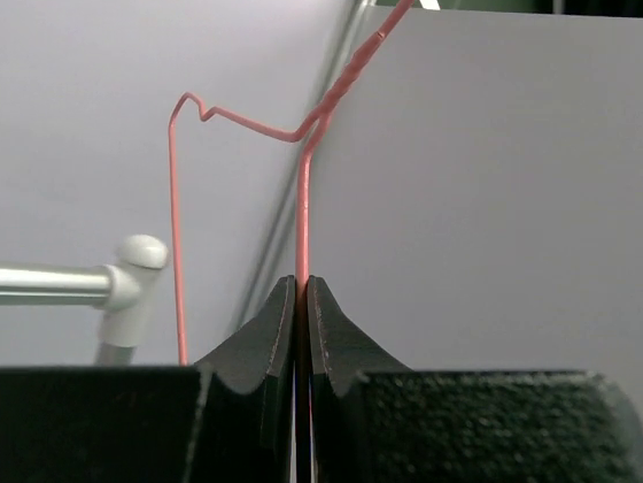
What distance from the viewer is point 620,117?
0.52 metres

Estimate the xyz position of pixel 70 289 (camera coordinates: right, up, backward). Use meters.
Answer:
(-0.125, -0.024, -0.219)

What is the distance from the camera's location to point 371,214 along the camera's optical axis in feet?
2.12

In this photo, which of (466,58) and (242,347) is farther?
(466,58)

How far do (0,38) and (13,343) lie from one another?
0.27 meters

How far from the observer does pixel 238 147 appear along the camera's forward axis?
23.24 inches

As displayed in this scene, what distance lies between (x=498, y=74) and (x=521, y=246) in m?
0.23

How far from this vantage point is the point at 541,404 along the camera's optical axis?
0.03m

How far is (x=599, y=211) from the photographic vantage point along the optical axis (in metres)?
0.52

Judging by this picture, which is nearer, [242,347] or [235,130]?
[242,347]

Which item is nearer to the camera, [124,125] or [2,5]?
[2,5]

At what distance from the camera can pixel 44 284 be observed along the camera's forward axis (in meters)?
0.21

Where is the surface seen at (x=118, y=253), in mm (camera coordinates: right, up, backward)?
(-113, -7, -247)

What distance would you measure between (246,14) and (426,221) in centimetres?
34.4

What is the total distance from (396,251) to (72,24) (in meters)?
0.45

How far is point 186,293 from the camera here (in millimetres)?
597

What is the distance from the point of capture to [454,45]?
622 mm

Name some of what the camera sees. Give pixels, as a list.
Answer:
- thin salmon-pink wire hanger (302,206)
